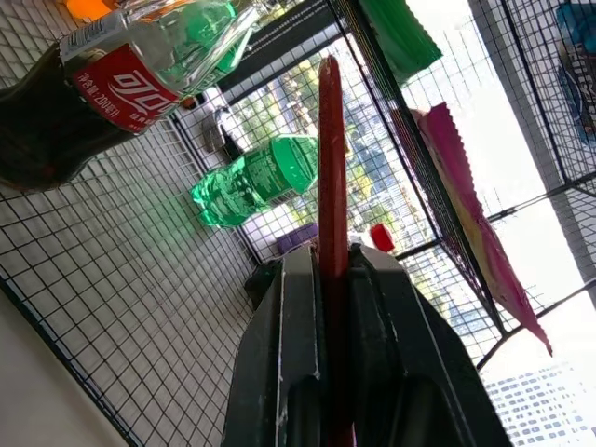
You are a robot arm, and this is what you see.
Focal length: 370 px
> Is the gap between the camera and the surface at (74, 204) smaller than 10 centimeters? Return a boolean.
false
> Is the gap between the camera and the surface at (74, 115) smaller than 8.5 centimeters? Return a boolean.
false
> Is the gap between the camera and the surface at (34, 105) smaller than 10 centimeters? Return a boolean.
false
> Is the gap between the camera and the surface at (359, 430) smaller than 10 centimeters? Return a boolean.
true
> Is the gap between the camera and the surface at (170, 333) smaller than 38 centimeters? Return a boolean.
true
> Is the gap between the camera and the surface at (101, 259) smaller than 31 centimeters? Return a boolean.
true
